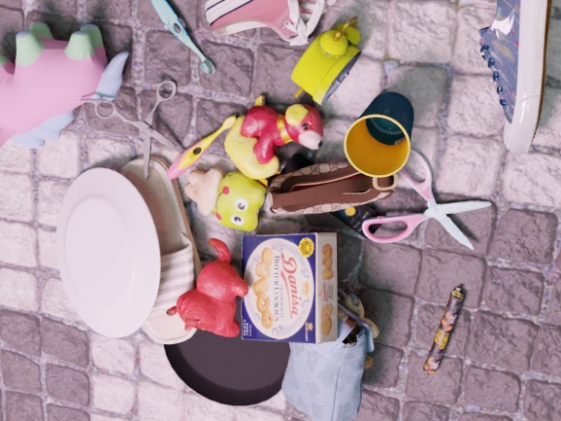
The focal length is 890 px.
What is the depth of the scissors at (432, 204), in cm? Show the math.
Edges: (411, 150), (490, 206)
True span parallel to the image plane: about 12.7 cm
Apparent span = sqrt((490 - 411)^2 + (206 - 150)^2) = 97 px
Distance from the camera = focal length * true span / apparent span = 890 * 12.7 / 97 = 116.5 cm
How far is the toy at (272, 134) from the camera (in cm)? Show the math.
Edges: (225, 138), (323, 138)
True span parallel to the image plane: about 12.7 cm
Apparent span = 323 - 225 = 98 px
Distance from the camera = focal length * true span / apparent span = 890 * 12.7 / 98 = 115.3 cm
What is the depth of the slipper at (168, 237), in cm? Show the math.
Edges: (152, 155), (177, 344)
True span parallel to the image plane: about 27.0 cm
Apparent span = sqrt((177 - 152)^2 + (344 - 155)^2) = 191 px
Distance from the camera = focal length * true span / apparent span = 890 * 27.0 / 191 = 125.8 cm
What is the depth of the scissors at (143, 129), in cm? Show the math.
Edges: (85, 99), (148, 178)
True span parallel to the image plane: about 13.6 cm
Apparent span = sqrt((148 - 85)^2 + (178 - 99)^2) = 101 px
Distance from the camera = focal length * true span / apparent span = 890 * 13.6 / 101 = 119.8 cm
